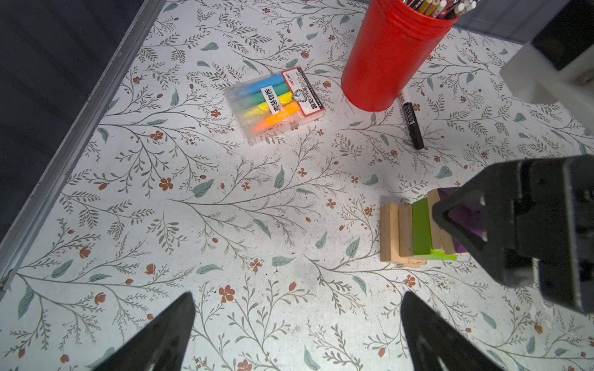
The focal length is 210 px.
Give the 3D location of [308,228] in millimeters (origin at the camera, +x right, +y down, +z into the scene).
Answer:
(15, 57, 299)

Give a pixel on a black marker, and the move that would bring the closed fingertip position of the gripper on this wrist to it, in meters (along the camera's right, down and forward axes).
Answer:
(411,122), offset (0.200, -0.153, 0.269)

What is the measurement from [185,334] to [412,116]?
1.344 feet

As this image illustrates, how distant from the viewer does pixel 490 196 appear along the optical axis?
135 mm

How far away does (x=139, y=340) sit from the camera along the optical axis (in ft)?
0.22

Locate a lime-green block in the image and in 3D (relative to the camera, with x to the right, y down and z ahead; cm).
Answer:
[421,228], at (14.0, 4.5, 23.7)

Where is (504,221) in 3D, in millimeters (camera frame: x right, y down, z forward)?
(125, 20, 126)

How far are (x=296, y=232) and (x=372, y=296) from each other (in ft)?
0.42

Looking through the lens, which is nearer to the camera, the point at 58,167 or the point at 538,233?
the point at 538,233

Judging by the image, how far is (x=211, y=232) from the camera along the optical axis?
0.927ft

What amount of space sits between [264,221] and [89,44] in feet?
1.39

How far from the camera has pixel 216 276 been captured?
0.27 metres

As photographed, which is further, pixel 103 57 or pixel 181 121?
pixel 103 57

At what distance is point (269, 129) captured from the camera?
0.33 meters

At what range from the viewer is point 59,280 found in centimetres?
24.6

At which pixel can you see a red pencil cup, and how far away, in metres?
(389, 61), 0.291 metres

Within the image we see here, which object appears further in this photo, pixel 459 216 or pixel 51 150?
pixel 51 150

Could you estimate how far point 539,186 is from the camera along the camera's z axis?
0.11 m

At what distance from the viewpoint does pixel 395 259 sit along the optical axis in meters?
0.27

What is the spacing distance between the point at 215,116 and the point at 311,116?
15.6 centimetres
